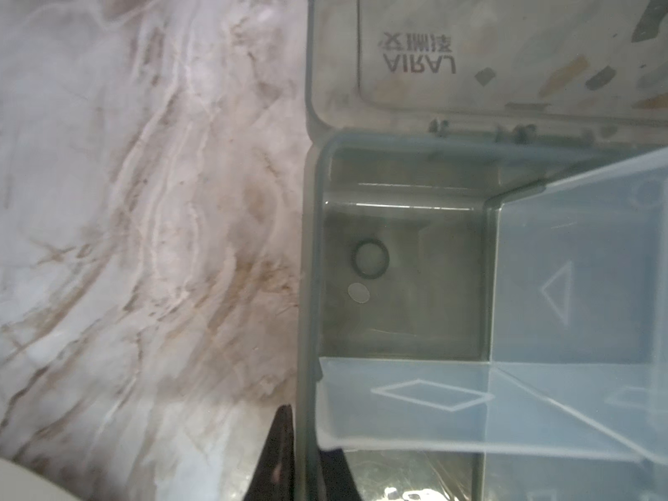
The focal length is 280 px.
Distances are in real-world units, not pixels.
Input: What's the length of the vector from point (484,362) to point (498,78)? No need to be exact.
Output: 4 inches
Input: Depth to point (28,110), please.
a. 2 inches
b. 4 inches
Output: b
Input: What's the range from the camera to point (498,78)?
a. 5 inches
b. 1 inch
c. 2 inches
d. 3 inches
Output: a
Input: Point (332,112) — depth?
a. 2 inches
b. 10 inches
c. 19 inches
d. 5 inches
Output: d
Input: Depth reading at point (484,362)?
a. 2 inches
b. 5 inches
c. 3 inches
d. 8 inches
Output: b
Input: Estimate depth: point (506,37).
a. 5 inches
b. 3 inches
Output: a
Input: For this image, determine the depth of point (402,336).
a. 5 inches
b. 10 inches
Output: a
